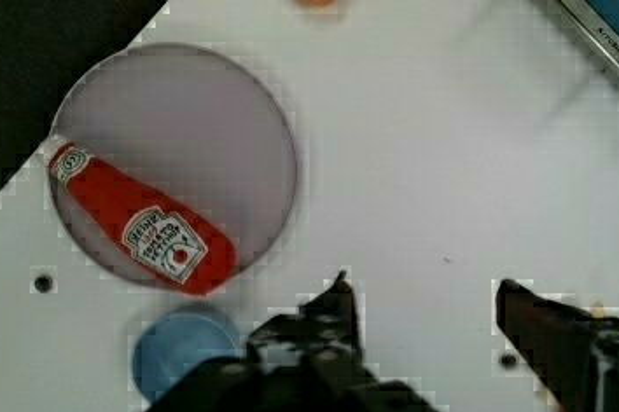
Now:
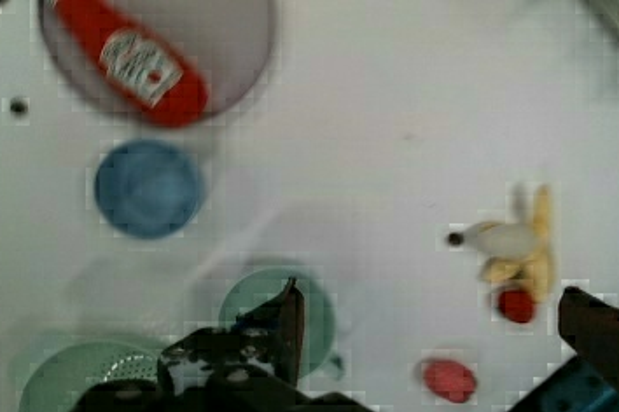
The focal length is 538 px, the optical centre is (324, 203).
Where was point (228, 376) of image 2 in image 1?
on the gripper
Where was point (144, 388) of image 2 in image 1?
on the gripper
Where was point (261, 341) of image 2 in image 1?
on the gripper
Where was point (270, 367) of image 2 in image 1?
on the gripper
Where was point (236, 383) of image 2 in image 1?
on the gripper
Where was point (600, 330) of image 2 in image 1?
on the gripper
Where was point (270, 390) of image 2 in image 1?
on the gripper
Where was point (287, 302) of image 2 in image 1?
on the gripper
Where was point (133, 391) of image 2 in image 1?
on the gripper
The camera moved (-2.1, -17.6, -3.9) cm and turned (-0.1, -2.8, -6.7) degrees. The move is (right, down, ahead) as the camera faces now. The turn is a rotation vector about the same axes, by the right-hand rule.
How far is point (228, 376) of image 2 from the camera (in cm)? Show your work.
Same point in image 1: it moves with the camera, so can't triangulate
Depth ≈ 10.1 cm
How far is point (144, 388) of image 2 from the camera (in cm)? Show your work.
Same point in image 1: it moves with the camera, so can't triangulate
Depth ≈ 9.5 cm
